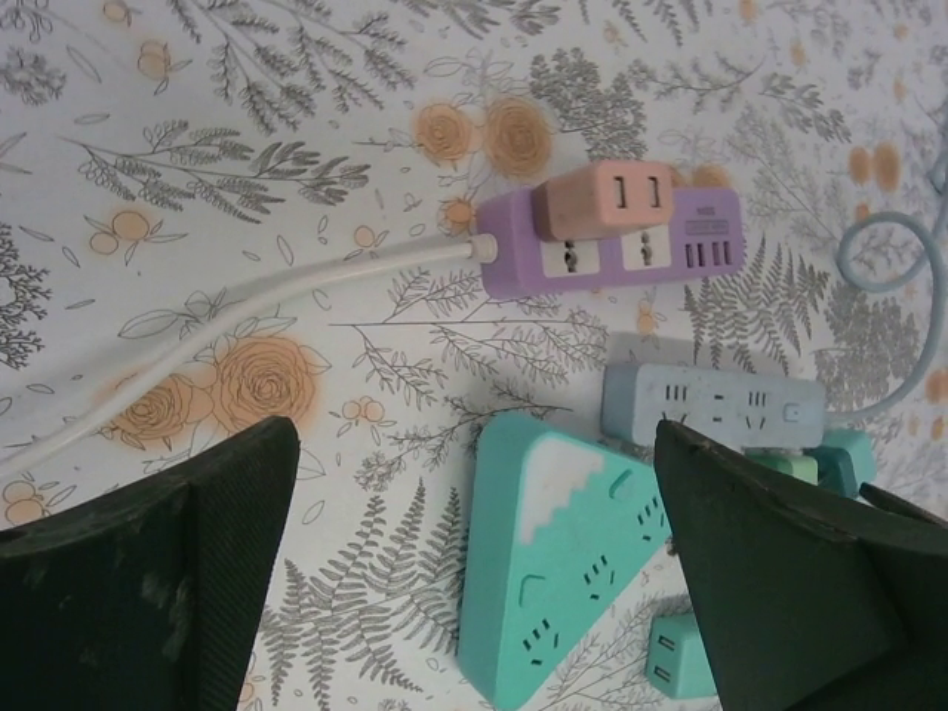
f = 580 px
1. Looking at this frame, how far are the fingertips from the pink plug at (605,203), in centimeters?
11.8cm
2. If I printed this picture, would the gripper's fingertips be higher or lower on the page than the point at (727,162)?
lower
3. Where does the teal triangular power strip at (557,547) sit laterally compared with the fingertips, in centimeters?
right: 3.9cm
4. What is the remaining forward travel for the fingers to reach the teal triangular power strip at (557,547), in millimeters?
21mm
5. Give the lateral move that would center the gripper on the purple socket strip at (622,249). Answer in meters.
right: 0.074m
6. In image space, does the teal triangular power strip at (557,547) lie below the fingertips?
yes
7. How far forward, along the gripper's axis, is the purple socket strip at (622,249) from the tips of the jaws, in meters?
0.146m
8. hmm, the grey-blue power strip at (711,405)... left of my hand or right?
right
